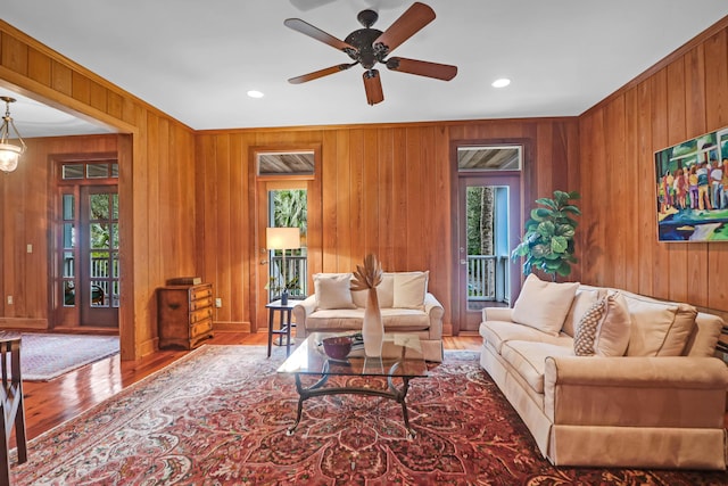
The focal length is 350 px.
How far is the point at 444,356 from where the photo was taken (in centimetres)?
368

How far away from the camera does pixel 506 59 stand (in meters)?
3.05

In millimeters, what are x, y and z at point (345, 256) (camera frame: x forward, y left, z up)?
(4730, 253, -184)

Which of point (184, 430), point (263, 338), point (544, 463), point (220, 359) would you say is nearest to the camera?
point (544, 463)

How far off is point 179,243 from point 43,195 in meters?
2.48

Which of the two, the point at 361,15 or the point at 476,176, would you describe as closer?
the point at 361,15

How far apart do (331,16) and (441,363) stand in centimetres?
312

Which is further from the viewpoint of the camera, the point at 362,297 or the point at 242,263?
the point at 242,263

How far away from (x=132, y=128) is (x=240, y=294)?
237cm

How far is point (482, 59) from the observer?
120 inches

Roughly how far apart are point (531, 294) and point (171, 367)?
3507 mm

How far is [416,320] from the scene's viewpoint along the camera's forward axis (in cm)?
346

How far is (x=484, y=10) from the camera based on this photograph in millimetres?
2393

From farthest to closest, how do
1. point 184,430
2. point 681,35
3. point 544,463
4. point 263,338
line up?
point 263,338 > point 681,35 > point 184,430 > point 544,463

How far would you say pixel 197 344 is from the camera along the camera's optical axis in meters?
4.25

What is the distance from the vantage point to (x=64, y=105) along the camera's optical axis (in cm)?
300

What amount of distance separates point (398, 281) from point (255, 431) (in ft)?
7.44

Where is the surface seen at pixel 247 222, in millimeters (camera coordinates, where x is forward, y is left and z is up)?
(4855, 1616, 284)

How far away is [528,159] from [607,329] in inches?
120

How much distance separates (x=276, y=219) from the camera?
16.4ft

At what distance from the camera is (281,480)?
1.80 m

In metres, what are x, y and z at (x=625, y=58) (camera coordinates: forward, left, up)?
(3.04, -2.27, 1.60)

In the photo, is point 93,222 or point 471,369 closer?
point 471,369
